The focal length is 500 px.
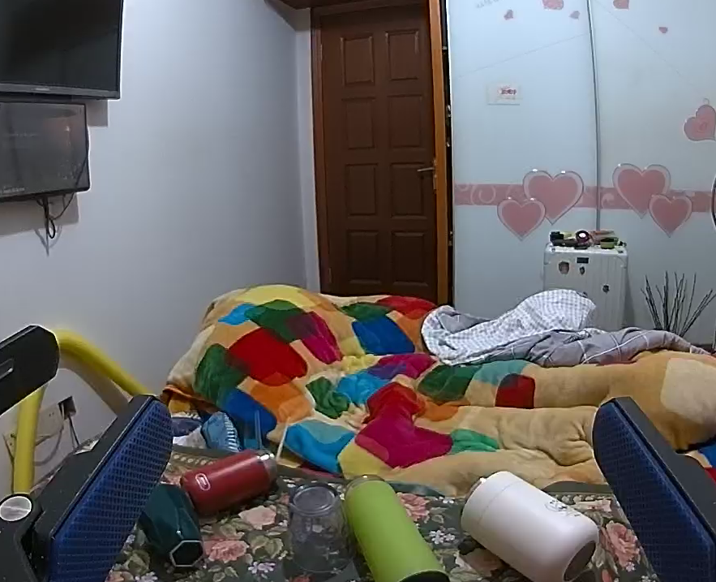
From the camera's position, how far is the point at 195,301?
7.315 ft

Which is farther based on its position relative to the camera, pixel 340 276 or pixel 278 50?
pixel 340 276

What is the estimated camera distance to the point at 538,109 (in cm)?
214.6

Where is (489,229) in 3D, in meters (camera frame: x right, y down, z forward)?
(0.635, -0.296, 2.363)

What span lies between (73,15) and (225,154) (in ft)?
3.903

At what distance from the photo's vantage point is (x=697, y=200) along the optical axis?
1960 millimetres

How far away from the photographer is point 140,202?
6.030 ft

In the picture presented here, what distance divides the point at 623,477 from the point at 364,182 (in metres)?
3.134

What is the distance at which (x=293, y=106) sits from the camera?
3096 mm

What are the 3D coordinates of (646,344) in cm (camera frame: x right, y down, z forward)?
(61.5, 12.2, 94.4)

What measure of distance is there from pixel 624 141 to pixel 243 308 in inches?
73.59

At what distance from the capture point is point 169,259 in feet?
6.679

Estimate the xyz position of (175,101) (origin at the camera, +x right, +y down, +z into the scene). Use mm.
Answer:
(-801, -813, 1970)

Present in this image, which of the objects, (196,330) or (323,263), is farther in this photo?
(323,263)

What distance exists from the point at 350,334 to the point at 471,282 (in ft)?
4.234

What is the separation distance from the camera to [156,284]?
1.954 m

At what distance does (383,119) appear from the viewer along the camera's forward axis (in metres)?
3.000

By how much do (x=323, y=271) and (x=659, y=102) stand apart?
91.43 inches

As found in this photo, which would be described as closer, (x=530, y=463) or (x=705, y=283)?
(x=530, y=463)

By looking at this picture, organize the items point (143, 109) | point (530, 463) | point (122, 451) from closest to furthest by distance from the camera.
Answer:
1. point (122, 451)
2. point (530, 463)
3. point (143, 109)

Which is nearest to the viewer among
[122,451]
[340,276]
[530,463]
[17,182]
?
[122,451]

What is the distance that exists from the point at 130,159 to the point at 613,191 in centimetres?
211.5

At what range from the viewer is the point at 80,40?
1317 millimetres
